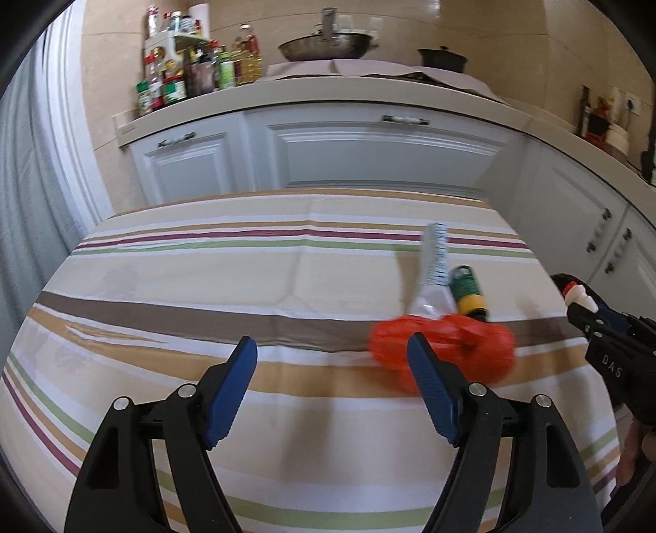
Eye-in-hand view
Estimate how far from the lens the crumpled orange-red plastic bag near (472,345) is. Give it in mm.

About 130 mm

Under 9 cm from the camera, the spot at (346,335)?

No

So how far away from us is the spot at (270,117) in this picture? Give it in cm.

About 51.2 cm

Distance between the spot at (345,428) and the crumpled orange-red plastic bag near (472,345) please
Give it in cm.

About 9.0 cm

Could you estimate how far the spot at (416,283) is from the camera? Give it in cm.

About 22.0 cm

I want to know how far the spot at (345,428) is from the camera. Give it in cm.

About 13.0 cm

